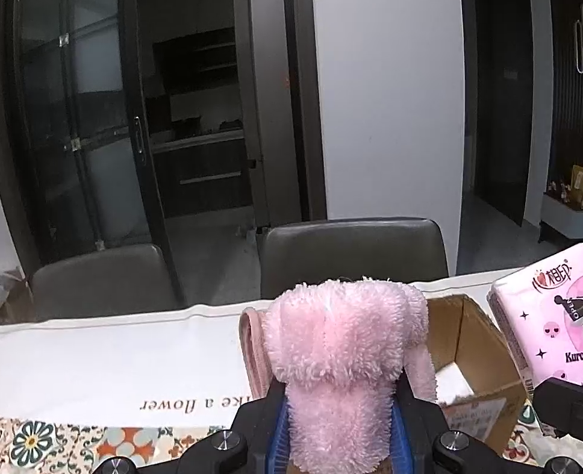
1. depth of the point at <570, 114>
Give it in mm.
1961 mm
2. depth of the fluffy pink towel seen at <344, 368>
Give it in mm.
95 mm
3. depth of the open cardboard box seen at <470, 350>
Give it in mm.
359 mm
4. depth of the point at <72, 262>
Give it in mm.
725 mm
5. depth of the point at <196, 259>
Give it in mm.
2604 mm
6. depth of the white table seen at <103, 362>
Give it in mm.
564 mm
